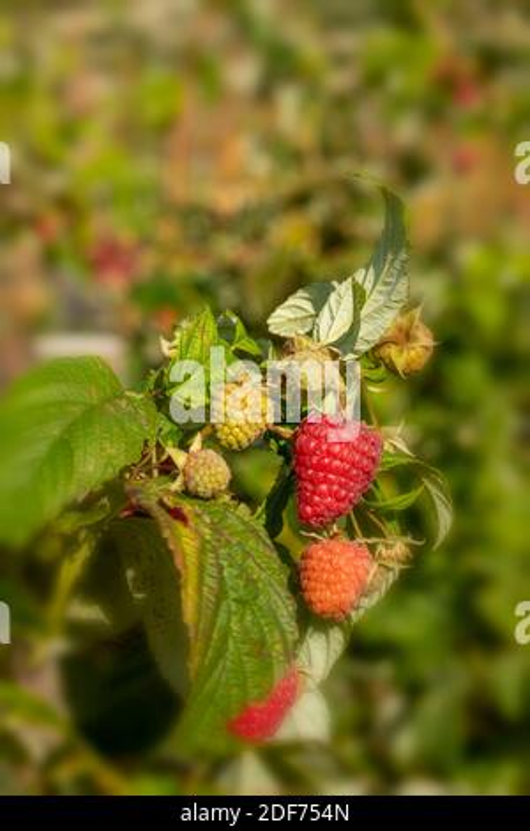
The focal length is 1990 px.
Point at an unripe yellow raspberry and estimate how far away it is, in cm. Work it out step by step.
Position in the image: (242, 416)
Edges: (232, 449), (251, 384)
Size in the image = sqrt((251 - 232)**2 + (449 - 384)**2) = 68 px
Physical size ~ 1.5 cm
Depth = focal length * physical size / size in the image = 1990 * 1.5 / 68 = 43.9 cm
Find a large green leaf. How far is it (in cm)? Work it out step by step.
Position in the image: (227, 609)
Edges: (212, 503), (223, 732)
Size in the image = sqrt((223 - 212)**2 + (732 - 503)**2) = 229 px
Physical size ~ 4.8 cm
Depth = focal length * physical size / size in the image = 1990 * 4.8 / 229 = 41.7 cm
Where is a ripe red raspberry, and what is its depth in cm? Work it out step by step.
Position in the image: (333, 467)
Edges: (313, 526), (348, 421)
Size in the image = sqrt((348 - 313)**2 + (526 - 421)**2) = 111 px
Physical size ~ 2.5 cm
Depth = focal length * physical size / size in the image = 1990 * 2.5 / 111 = 44.8 cm
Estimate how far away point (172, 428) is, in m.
0.451
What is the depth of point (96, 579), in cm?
48.5
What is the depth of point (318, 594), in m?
0.440
